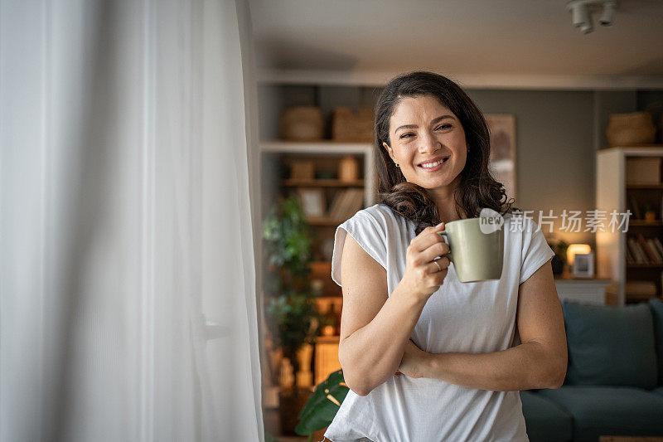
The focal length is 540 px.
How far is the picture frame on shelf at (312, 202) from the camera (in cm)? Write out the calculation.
Edge pixels: (310, 188), (310, 217)
True span ≈ 24.5 cm
Span in the image = 217 − 188 = 29 px
Distance = focal length × true span / span in the image = 540 × 24.5 / 29 = 456.2 cm
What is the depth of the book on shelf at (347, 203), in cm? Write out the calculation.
Edge pixels: (330, 205), (363, 205)
True span ≈ 27.6 cm
Span in the image = 363 − 330 = 33 px
Distance = focal length × true span / span in the image = 540 × 27.6 / 33 = 451.6 cm
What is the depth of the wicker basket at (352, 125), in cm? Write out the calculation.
Edge pixels: (330, 125), (373, 125)
True span ≈ 35.4 cm
Span in the image = 373 − 330 = 43 px
Distance = focal length × true span / span in the image = 540 × 35.4 / 43 = 444.6 cm
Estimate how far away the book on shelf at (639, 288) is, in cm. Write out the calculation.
Edge pixels: (625, 287), (657, 289)
True span ≈ 27.6 cm
Span in the image = √((657 − 625)² + (289 − 287)²) = 32 px
Distance = focal length × true span / span in the image = 540 × 27.6 / 32 = 465.8 cm
